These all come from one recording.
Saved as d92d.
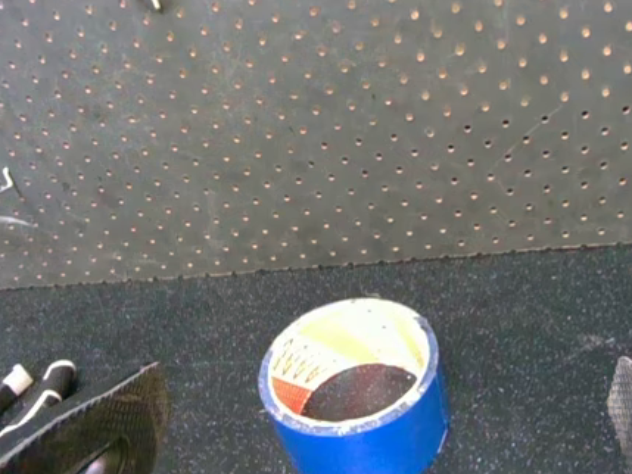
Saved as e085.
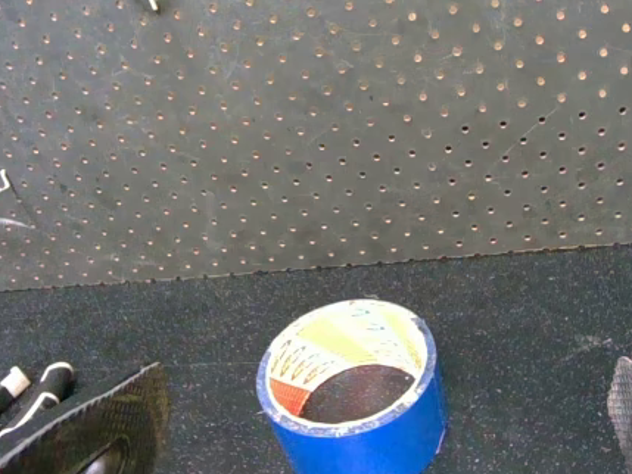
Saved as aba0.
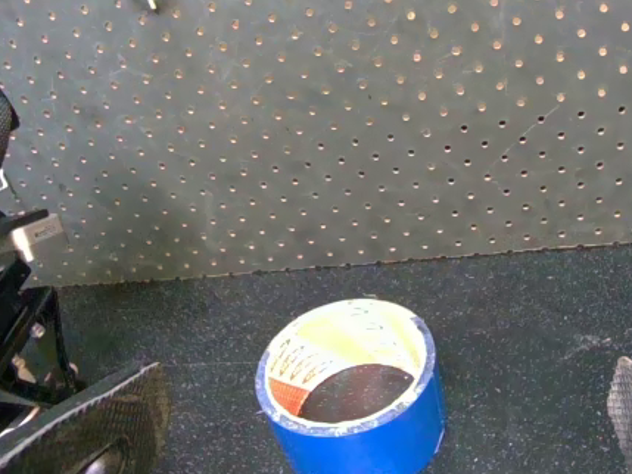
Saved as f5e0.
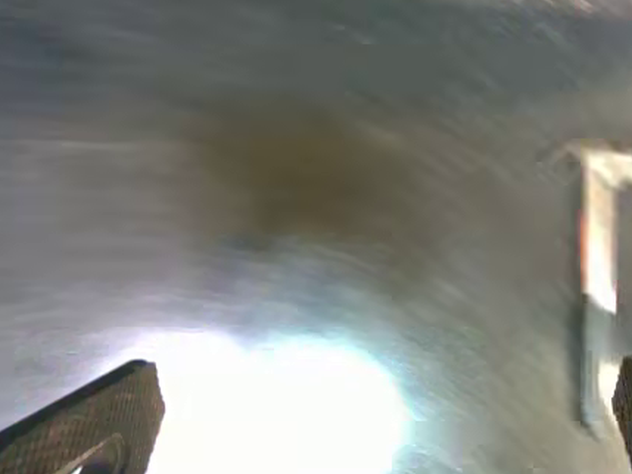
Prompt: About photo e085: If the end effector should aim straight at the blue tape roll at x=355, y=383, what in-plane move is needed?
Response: Shift it 2.3cm to the left and 15.3cm down.

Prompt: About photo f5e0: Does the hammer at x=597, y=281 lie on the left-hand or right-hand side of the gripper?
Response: Hmm, right.

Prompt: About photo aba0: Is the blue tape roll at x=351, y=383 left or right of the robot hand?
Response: For the blue tape roll at x=351, y=383, it's left.

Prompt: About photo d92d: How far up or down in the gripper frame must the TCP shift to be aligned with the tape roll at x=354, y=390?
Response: Looks like 15.3cm down.

